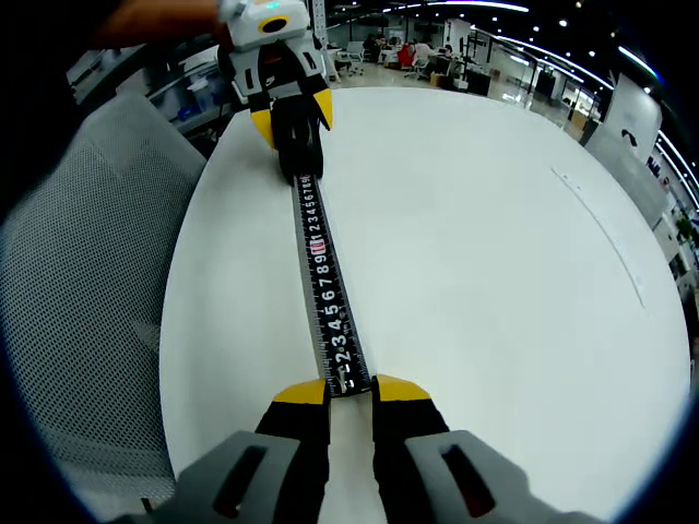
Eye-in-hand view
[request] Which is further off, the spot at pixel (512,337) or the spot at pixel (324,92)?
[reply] The spot at pixel (324,92)
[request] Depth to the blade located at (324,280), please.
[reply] Approximately 150 mm
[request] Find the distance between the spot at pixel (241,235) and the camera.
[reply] Approximately 192 mm
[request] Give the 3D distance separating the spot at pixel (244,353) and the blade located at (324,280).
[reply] Approximately 75 mm
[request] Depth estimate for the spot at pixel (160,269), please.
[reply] Approximately 189 mm
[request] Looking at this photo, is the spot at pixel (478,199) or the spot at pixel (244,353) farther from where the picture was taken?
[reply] The spot at pixel (478,199)
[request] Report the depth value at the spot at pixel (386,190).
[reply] Approximately 217 mm
